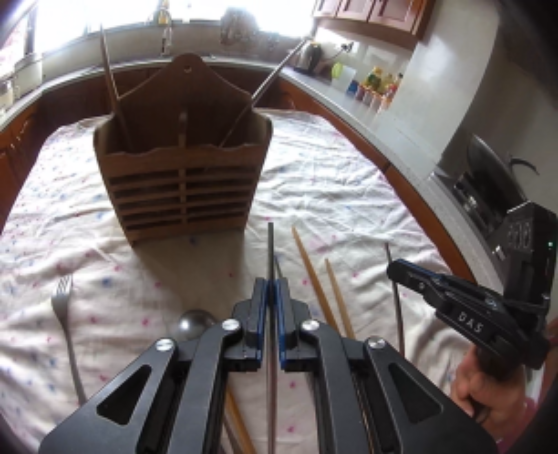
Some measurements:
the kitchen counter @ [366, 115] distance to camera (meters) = 0.69
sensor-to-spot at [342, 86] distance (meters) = 1.01
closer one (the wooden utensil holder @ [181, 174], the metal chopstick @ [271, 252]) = metal chopstick
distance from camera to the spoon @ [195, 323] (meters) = 0.18
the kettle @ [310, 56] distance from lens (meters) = 0.99
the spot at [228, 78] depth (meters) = 0.96
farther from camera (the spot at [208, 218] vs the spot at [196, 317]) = spot at [208, 218]
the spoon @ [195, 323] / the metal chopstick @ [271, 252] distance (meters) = 0.11
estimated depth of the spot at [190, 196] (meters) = 0.19
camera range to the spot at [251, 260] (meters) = 0.24
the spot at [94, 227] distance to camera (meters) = 0.20
